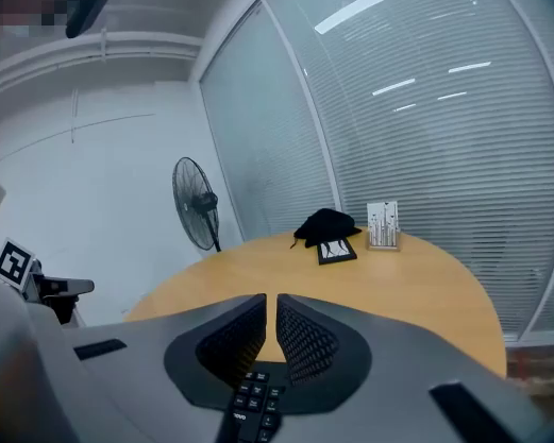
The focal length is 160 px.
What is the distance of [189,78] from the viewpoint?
134.4cm

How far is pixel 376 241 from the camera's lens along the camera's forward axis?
1.452 ft

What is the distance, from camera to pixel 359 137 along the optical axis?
60.9 centimetres

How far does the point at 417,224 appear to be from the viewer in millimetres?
561

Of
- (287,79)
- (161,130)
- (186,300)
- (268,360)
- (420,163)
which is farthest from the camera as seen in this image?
(161,130)

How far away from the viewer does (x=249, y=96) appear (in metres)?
0.932

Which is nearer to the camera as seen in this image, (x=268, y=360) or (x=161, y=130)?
(x=268, y=360)

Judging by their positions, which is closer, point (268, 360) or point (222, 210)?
point (268, 360)

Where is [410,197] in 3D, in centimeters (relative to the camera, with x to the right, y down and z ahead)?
(55.6, -9.4, 55.0)

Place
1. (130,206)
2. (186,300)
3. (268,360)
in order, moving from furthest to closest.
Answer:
(130,206) → (186,300) → (268,360)

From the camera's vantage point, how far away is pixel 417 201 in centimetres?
53.7

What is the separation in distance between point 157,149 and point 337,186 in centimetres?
160.4

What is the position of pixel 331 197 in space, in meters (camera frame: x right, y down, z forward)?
(0.285, -0.127, 0.812)

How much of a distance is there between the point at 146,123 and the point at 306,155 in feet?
5.233

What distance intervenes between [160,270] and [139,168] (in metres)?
0.947

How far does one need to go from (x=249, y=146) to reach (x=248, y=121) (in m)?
0.181

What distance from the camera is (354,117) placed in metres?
0.587

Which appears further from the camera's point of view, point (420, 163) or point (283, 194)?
point (283, 194)

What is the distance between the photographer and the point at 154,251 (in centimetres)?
121.8

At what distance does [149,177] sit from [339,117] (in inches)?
61.67

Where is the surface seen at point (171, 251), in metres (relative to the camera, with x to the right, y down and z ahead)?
(-0.962, 0.284, 1.311)

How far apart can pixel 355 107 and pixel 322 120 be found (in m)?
0.173

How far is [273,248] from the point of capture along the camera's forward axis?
2.247ft
